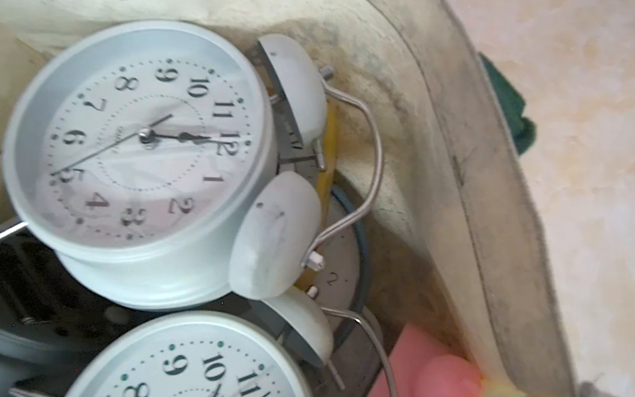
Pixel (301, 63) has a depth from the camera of 16.5cm.
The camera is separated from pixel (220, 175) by 14.4cm.
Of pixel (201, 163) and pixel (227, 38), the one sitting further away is pixel (227, 38).
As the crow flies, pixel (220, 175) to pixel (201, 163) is 1.0cm.
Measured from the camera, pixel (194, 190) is 14.3cm away.
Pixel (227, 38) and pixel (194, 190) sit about 7.1cm from each other.
